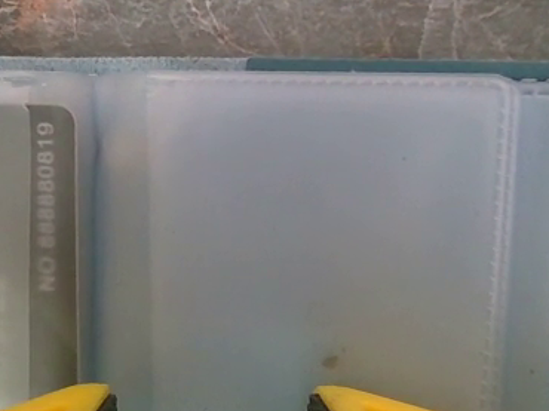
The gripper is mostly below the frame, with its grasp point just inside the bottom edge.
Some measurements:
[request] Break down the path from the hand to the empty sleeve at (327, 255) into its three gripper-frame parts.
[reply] Head 1.6 cm to the right, 2.6 cm up and 0.4 cm forward.
